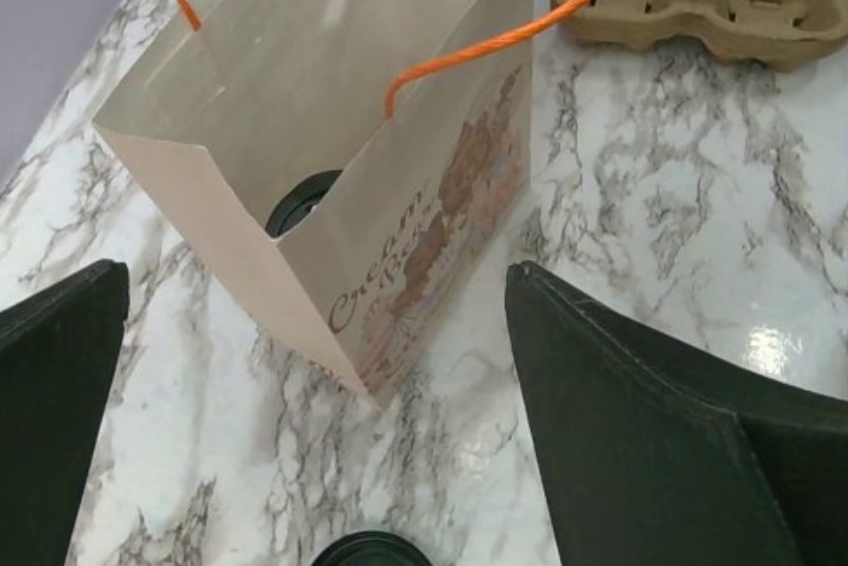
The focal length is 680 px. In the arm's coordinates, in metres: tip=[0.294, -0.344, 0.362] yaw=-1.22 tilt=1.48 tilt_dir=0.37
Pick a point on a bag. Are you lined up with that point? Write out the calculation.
Bag: pixel (243, 105)
Spot straight below the gripper: (459, 522)
Error right in the picture ≈ -0.081 m
Error up in the picture ≈ 0.182 m
Picture right, in the arm's axes = (cos(yaw), sin(yaw)) = (cos(-1.22), sin(-1.22)) = (0.344, -0.939)
Picture up, in the arm's axes = (-sin(yaw), cos(yaw)) = (0.939, 0.344)
Move = error right × picture right + error up × picture up = -0.081 × (0.344, -0.939) + 0.182 × (0.939, 0.344) = (0.143, 0.139) m
Goal = tip + move = (0.294, -0.344) + (0.143, 0.139) = (0.437, -0.205) m
Distance to move = √(0.143² + 0.139²) = 0.199 m
Lined up (within 0.02 m)? 0.199 ≥ 0.02, so no
